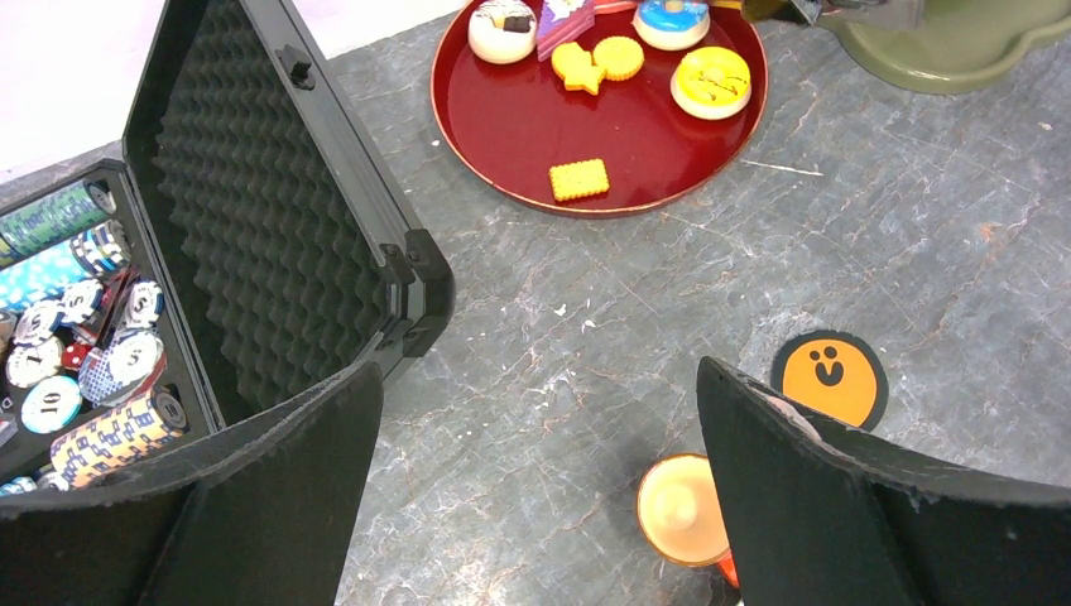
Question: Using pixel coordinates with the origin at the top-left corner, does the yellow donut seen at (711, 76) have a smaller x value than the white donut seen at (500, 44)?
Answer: No.

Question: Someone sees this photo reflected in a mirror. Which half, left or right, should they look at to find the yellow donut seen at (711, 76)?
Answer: Left.

